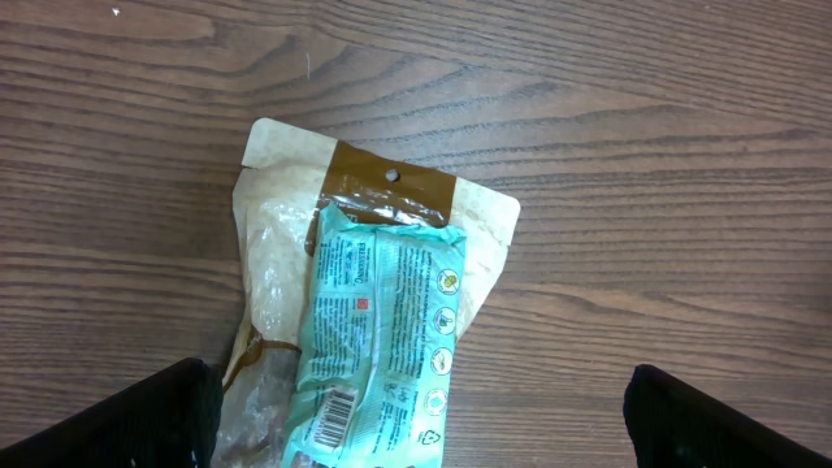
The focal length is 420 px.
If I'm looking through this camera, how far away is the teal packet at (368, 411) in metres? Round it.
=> Roughly 0.20 m.
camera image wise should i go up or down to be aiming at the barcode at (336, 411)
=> Down.
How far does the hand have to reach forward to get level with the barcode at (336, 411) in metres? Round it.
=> Roughly 0.07 m.
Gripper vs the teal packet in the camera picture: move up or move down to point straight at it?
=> Down.
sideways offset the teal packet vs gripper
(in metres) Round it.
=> Left by 0.02 m.
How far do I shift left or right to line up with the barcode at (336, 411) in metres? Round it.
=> Left by 0.04 m.
